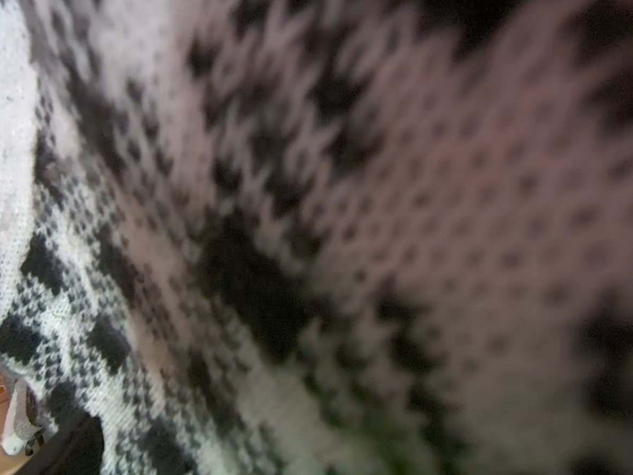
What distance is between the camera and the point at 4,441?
0.33m

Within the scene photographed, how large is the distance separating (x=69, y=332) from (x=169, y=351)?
6.2 centimetres

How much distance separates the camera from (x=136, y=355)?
4.39 inches

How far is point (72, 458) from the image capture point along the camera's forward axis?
0.07 meters

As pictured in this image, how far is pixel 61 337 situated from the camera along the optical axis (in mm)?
130

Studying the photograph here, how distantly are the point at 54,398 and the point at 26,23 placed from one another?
13.7 cm

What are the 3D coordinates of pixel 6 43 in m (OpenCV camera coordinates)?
(-0.098, -0.058, 0.096)

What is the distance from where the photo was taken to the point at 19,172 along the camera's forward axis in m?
0.12

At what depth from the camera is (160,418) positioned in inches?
4.35

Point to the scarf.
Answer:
(287, 190)

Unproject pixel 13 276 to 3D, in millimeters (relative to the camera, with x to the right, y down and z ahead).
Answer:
(-129, 16, 130)

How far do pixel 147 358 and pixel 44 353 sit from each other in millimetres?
69

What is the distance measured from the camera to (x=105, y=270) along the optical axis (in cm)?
10.7

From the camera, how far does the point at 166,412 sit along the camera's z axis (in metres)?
0.11
